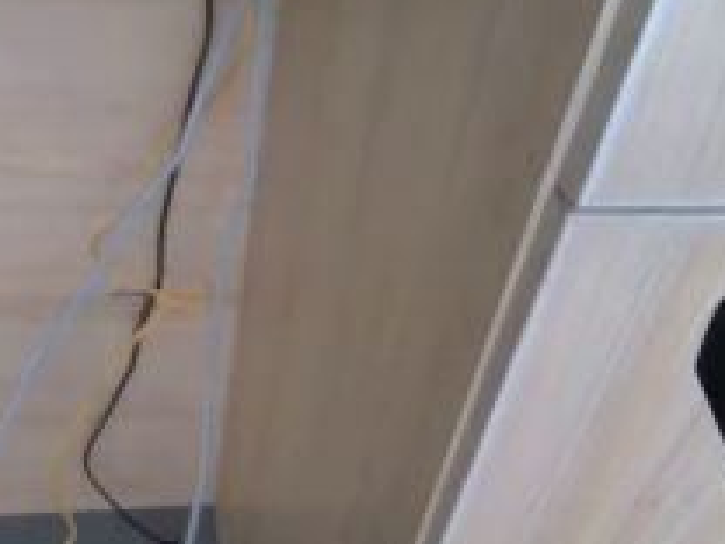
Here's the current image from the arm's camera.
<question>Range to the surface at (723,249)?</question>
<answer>17.7 inches</answer>
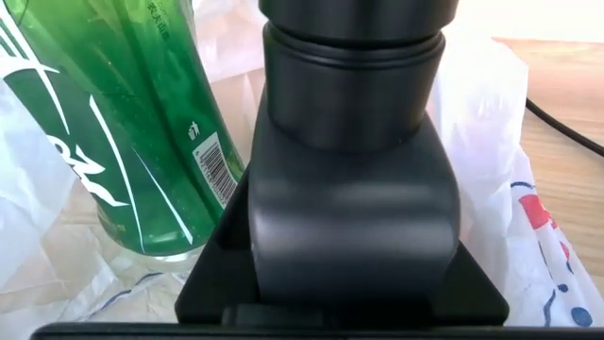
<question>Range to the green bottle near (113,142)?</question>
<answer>4.1 inches</answer>
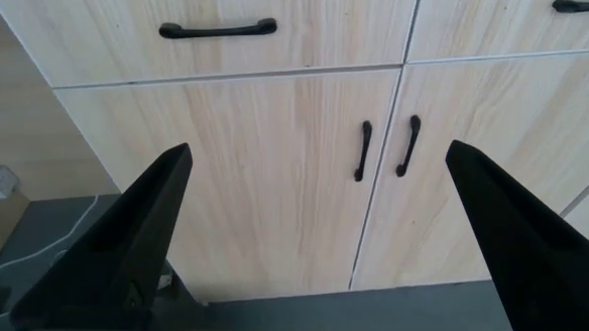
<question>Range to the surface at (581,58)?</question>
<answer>18.2 inches</answer>
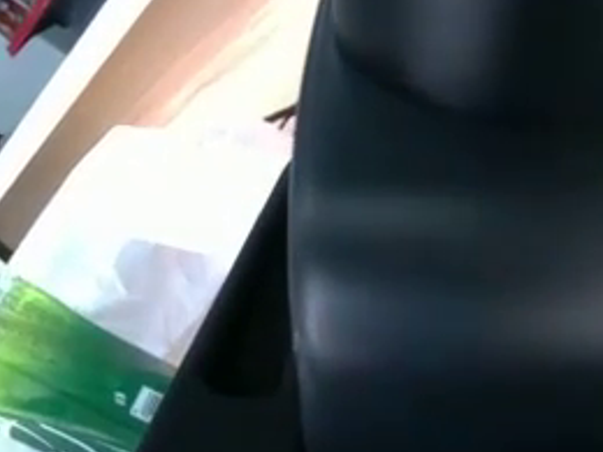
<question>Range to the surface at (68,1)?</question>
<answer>101.3 inches</answer>
